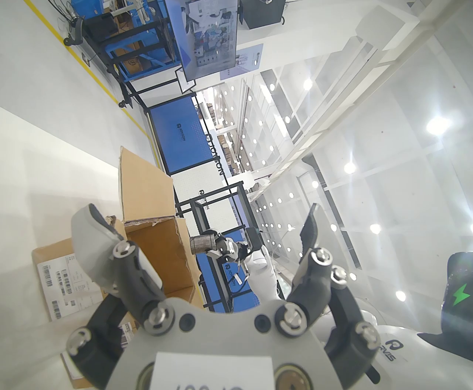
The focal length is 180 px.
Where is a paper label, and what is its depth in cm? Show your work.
Pixel: (69, 291)
Opposite edges: (60, 257), (78, 311)
Size in pixels = sqrt((78 - 60)^2 + (311 - 257)^2) = 57 px
Actual size ≈ 8.6 cm
Distance from the camera = focal length * actual size / size in pixels = 180 * 8.6 / 57 = 27.2 cm
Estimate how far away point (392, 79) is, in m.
3.702
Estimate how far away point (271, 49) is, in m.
3.283
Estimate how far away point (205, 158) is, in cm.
347.6
